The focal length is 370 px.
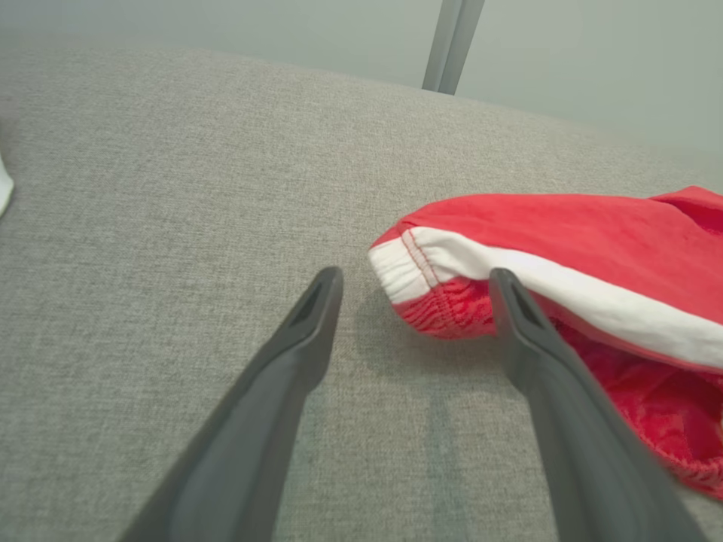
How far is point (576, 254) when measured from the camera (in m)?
0.134

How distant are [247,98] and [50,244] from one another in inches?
6.46

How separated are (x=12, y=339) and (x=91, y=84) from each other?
0.201 metres

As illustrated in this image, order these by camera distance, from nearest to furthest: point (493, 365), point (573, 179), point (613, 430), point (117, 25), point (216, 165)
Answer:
point (613, 430) → point (493, 365) → point (216, 165) → point (573, 179) → point (117, 25)

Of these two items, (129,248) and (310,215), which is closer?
(129,248)

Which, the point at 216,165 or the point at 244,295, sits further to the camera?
the point at 216,165

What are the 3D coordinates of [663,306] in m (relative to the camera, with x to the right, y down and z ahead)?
(0.108, 0.013, 0.118)

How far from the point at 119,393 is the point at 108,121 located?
174mm

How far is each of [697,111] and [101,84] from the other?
1.017 meters

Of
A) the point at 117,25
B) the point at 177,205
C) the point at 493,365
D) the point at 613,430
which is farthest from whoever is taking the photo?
the point at 117,25

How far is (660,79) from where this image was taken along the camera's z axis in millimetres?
637

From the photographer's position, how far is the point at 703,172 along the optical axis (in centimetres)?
34.0

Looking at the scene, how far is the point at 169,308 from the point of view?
15.1 cm

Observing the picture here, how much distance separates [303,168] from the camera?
0.219 metres

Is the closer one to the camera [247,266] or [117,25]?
[247,266]

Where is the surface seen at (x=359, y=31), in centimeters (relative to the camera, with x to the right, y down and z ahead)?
(-0.3, -40.0, 59.4)

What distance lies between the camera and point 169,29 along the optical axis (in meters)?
0.596

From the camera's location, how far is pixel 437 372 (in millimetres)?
147

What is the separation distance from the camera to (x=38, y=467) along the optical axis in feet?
0.378

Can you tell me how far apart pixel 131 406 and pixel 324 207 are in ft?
0.394

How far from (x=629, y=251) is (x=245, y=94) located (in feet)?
0.893

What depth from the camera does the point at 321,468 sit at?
123 millimetres

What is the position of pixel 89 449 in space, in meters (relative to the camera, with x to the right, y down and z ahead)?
(-0.083, 0.054, 0.120)
